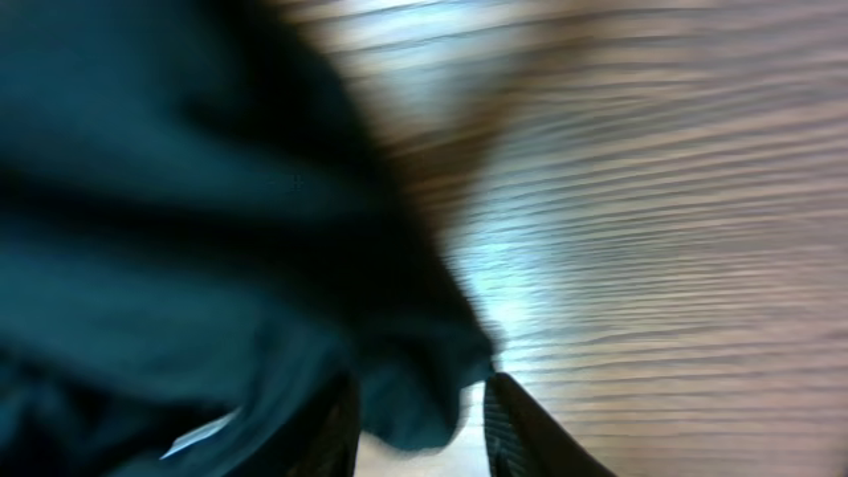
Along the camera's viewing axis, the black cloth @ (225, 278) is 16 cm out.
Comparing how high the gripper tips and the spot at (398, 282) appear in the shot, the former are lower.
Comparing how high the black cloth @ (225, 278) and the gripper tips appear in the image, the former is higher.
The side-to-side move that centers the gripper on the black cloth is 7 cm to the left.
